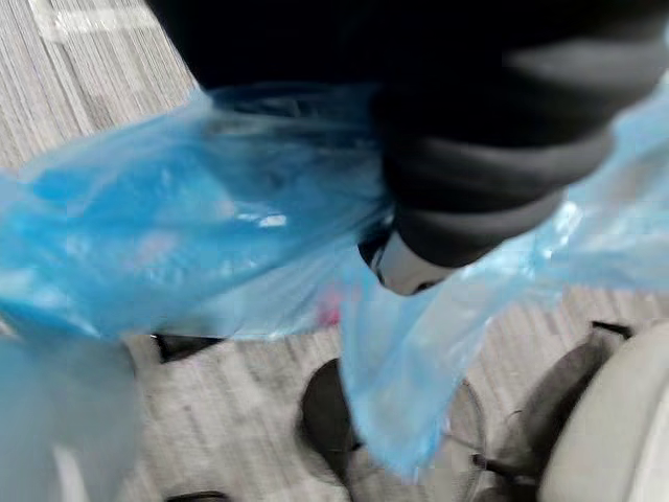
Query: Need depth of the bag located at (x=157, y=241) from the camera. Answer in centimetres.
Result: About 11.1 centimetres.
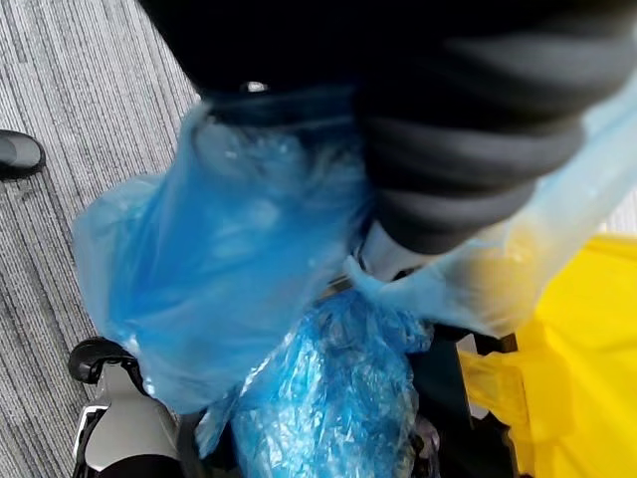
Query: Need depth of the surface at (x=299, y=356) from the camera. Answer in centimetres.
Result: About 14.8 centimetres.
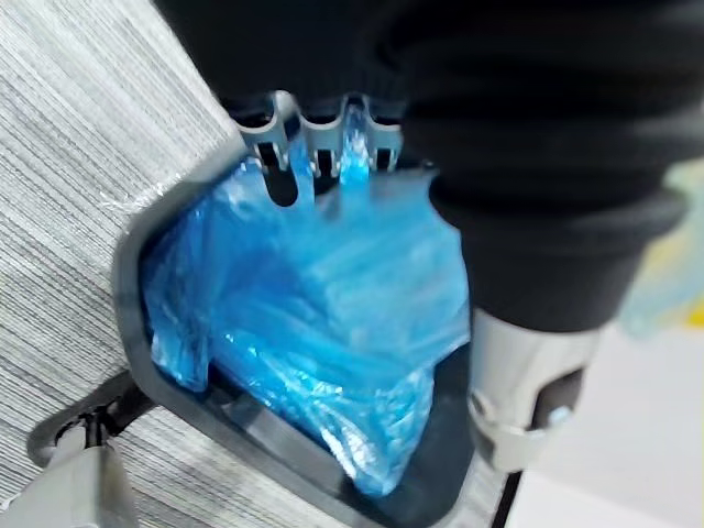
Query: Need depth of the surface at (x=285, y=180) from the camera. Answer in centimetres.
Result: About 17.0 centimetres.
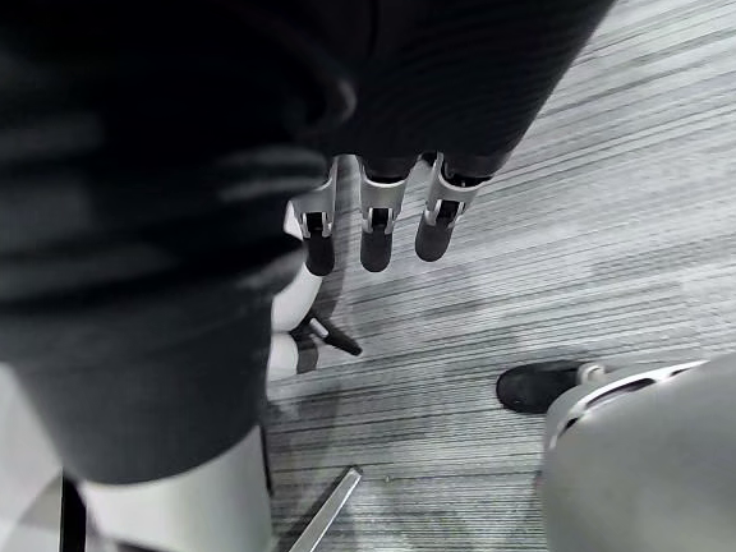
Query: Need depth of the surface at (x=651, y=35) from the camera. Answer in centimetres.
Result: About 57.0 centimetres.
